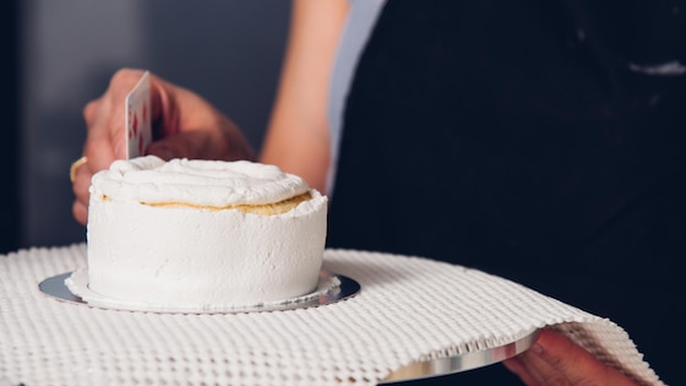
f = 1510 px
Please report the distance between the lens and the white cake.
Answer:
90.5 cm
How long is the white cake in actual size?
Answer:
14.5 cm
